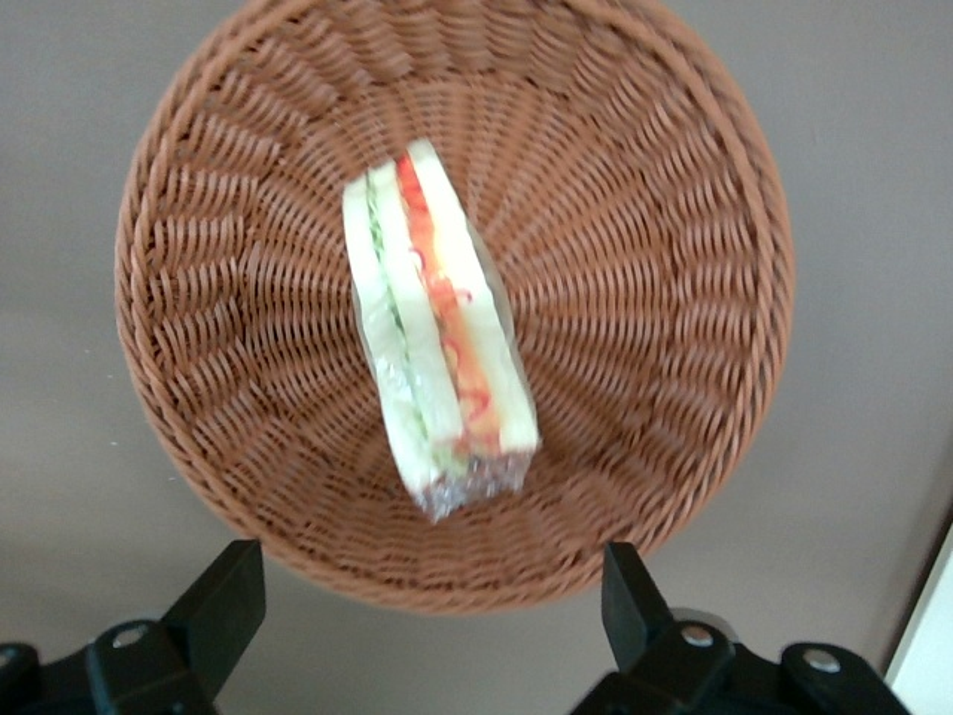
Which half of the photo, right or left, would you crop off to keep the part of the round reddish-brown wicker basket at (641, 268)?
A) left B) right
-> A) left
The round reddish-brown wicker basket at (641, 268) should sit in the middle of the final image. Adding canvas is not allowed, only trimming: which side, right or left?
A) left B) right
-> A) left
